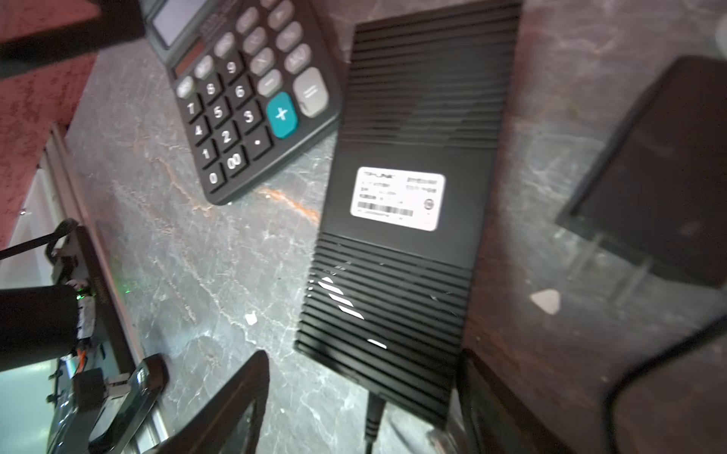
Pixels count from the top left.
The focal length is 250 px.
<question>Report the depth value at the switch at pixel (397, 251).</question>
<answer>9.9 cm.</answer>
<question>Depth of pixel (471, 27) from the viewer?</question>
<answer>9.5 cm.</answer>
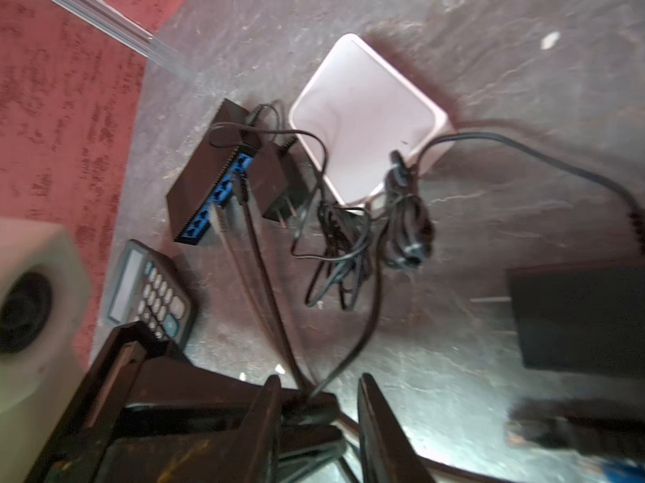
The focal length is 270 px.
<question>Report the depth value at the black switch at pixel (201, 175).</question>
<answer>27.9 cm.</answer>
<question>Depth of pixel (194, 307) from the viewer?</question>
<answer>28.8 cm.</answer>
